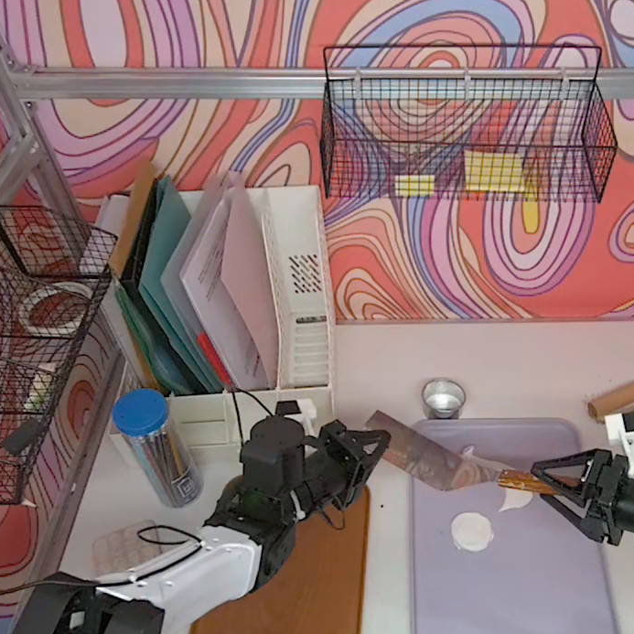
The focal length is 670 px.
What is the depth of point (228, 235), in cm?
91.5
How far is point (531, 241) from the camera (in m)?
1.139
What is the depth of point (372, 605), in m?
0.897
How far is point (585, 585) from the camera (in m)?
0.907
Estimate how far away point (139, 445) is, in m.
0.871
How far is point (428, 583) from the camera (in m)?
0.910
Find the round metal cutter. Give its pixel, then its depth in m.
(442, 396), 1.113 m
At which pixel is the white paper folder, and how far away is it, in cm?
(226, 280), 85.9 cm
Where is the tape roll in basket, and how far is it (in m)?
(27, 308), 0.878 m
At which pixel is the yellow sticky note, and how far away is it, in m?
(484, 170), 0.917 m
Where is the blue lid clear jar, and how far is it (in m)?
(161, 453), 0.893 m
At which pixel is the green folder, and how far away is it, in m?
(185, 370), 0.974 m
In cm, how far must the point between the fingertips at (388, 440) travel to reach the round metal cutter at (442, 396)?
25.9
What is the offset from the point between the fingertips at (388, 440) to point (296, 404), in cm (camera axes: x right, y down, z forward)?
-11.5, -4.7, -2.3
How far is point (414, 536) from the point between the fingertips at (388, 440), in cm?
16.9
